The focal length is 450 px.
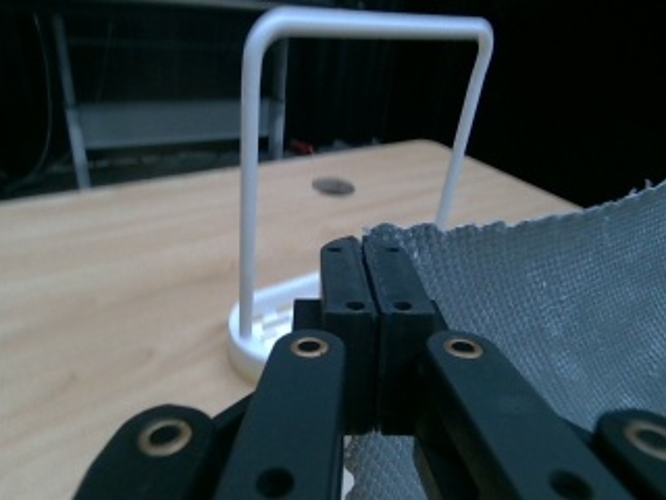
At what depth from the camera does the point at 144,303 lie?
0.308m

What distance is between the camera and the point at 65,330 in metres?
0.277

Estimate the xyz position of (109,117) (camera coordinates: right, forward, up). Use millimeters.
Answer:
(-744, 1465, 439)

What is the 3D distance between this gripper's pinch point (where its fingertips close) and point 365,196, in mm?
395

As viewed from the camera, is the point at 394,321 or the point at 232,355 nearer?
the point at 394,321

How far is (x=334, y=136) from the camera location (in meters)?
2.459

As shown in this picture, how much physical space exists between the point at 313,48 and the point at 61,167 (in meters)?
1.230

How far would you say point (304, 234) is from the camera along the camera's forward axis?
0.418 m

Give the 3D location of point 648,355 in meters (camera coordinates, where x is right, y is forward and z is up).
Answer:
(0.140, 0.205, -0.047)

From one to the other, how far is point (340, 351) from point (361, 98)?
8.234 feet

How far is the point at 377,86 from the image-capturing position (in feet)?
8.036

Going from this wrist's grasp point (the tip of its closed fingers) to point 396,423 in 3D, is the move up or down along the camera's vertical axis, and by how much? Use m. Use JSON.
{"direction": "down", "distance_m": 0.024}

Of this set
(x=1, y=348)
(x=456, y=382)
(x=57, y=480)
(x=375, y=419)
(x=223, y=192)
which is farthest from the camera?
(x=223, y=192)

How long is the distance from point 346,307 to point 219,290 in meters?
0.265

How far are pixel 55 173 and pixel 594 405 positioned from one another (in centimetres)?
198.7

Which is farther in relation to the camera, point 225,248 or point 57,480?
point 225,248

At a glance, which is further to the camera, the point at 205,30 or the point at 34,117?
the point at 205,30

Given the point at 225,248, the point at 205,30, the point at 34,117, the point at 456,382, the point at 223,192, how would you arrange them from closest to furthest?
the point at 456,382
the point at 225,248
the point at 223,192
the point at 34,117
the point at 205,30

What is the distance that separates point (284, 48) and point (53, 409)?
5.442 feet

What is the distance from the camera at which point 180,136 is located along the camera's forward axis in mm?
1629

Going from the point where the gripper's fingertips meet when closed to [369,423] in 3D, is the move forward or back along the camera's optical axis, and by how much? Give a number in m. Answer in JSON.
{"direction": "back", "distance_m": 0.029}

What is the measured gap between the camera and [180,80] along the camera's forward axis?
1.828m

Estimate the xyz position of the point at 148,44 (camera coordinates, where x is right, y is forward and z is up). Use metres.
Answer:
(-0.703, 1.686, 0.782)

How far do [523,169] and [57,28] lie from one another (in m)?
1.354

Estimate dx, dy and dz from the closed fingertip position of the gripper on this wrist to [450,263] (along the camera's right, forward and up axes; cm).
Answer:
(3.7, 4.8, 0.3)

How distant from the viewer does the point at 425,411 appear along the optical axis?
0.076 m

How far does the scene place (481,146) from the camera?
49.79 inches
